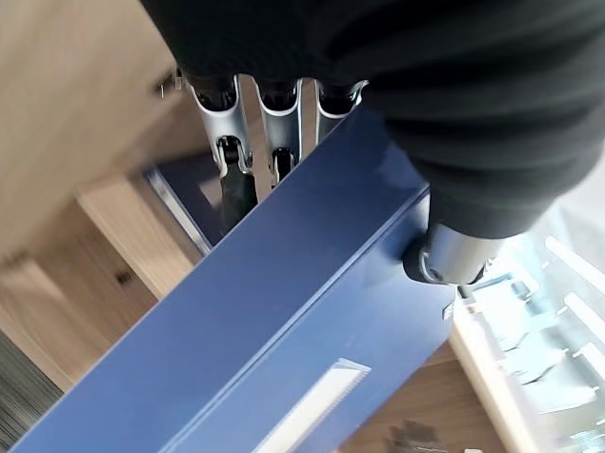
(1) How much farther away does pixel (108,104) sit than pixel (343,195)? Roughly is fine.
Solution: 19 centimetres
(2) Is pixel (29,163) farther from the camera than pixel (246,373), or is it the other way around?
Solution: pixel (29,163)
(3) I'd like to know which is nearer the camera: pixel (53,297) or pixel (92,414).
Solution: pixel (92,414)
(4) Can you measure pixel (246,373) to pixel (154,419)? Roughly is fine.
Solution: 3 centimetres
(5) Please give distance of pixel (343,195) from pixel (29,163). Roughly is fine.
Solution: 36 centimetres
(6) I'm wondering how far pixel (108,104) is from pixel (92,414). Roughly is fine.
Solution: 28 centimetres
